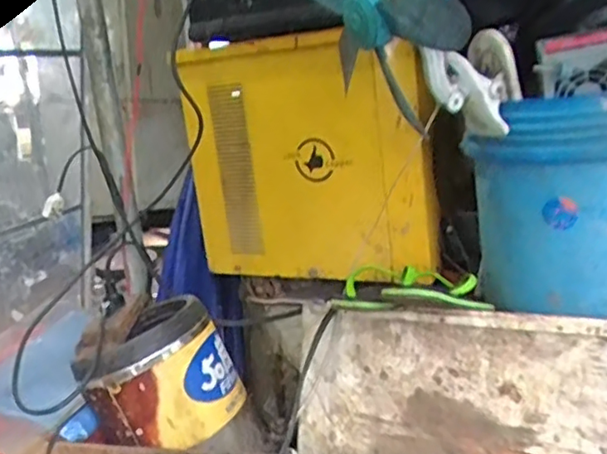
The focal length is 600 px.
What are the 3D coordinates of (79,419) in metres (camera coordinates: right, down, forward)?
(-0.386, 0.332, 1.029)

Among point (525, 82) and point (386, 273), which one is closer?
point (525, 82)

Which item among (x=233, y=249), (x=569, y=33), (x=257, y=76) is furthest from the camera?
(x=233, y=249)

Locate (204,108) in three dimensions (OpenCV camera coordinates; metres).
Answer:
(-0.199, -0.237, 1.198)

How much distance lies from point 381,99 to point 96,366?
0.629 metres

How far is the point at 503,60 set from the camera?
0.837 m

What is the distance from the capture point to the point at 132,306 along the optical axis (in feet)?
3.805

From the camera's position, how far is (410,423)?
0.858 meters

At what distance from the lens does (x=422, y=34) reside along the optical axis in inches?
25.95

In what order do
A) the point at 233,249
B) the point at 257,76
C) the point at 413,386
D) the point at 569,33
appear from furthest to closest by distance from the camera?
the point at 233,249
the point at 257,76
the point at 413,386
the point at 569,33

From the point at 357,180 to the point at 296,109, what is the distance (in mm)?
174

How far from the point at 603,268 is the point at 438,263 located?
30.4 centimetres

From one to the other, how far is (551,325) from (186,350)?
54.5 cm

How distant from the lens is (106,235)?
1.499 metres

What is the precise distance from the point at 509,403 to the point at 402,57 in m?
0.563

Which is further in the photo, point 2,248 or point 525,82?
point 2,248

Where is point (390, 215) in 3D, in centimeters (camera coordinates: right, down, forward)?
(15.6, -2.0, 106.7)

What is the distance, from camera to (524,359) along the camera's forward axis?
0.790m

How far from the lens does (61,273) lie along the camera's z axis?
1355mm

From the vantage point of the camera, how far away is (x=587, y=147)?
78.7 cm

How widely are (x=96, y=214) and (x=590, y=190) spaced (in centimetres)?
112.6

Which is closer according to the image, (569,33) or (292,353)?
(569,33)

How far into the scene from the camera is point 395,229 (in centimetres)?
107.2
